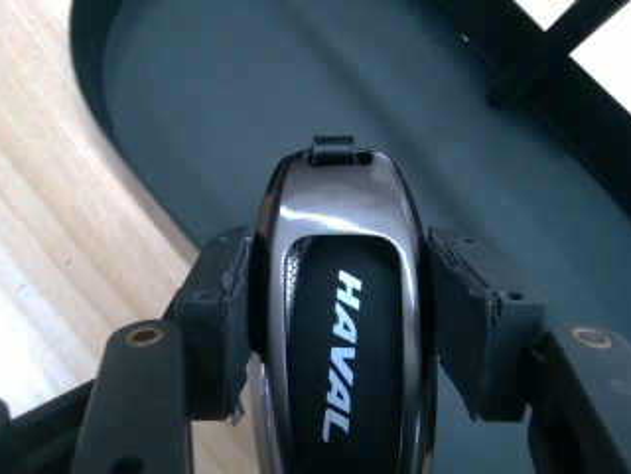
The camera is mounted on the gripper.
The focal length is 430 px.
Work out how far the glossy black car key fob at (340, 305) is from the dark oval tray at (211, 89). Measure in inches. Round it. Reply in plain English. The estimated distance from the dark oval tray at (211, 89) to the glossy black car key fob at (340, 305) is 5 in.
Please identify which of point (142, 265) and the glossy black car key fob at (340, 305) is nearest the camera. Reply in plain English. Measured from the camera, the closer of point (142, 265) and the glossy black car key fob at (340, 305) is the glossy black car key fob at (340, 305).
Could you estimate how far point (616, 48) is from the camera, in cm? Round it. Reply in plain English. Looking through the camera, point (616, 48) is about 21 cm away.
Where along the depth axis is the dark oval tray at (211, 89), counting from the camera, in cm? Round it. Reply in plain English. Relative to the camera, the dark oval tray at (211, 89) sits at a depth of 18 cm.
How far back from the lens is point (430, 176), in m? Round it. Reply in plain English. Point (430, 176) sits 0.18 m from the camera.
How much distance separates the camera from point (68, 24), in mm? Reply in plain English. Along the camera's viewing axis, point (68, 24) is 173 mm out.
